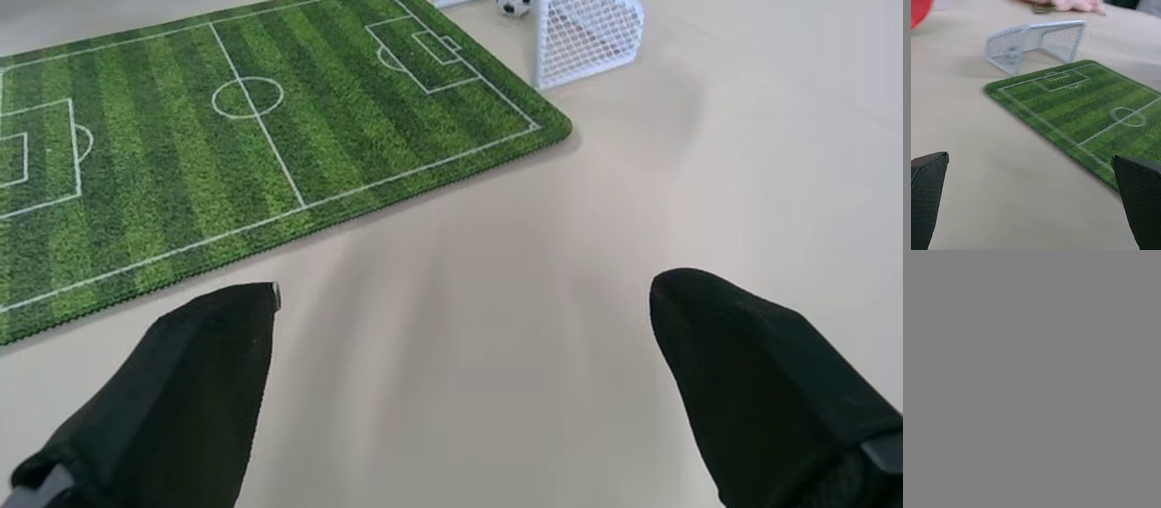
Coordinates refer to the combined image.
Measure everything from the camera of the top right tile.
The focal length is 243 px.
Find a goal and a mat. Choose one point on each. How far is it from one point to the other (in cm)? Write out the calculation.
Goal: pixel (1035, 41), depth ≈ 36.2 cm
Mat: pixel (1112, 116), depth ≈ 23.4 cm
Offset in the image plane ≈ 14.3 cm
Depth offset = 36.2 − 23.4 = 12.8 cm
Distance = √(offset in the image plane² + depth offset²) = √(14.3² + 12.8²) = 19.2 cm
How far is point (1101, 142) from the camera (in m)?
0.198
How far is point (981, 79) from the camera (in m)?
0.261
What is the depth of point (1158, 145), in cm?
20.5
